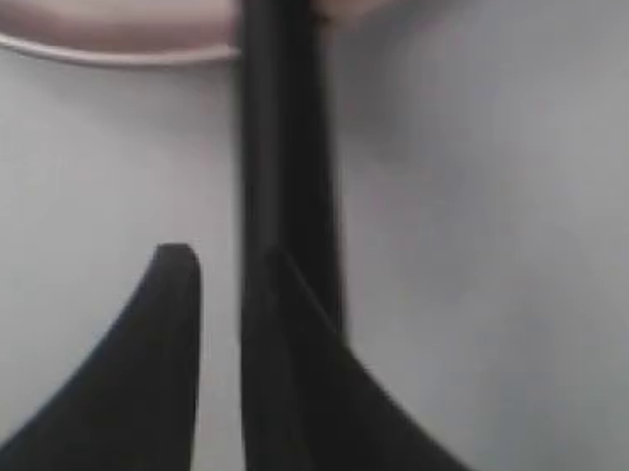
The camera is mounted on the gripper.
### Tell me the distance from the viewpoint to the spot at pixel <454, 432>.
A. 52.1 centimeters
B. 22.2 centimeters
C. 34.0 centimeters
B

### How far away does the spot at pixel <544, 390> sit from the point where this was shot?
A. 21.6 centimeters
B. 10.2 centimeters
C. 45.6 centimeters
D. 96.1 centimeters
A

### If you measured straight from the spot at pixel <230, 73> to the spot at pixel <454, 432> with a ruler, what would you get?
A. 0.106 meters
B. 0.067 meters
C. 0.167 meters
A

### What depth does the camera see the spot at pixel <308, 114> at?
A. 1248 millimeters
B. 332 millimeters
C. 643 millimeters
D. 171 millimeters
D

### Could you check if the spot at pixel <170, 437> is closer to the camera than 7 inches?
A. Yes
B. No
A

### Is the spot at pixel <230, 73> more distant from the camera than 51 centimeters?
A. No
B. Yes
A

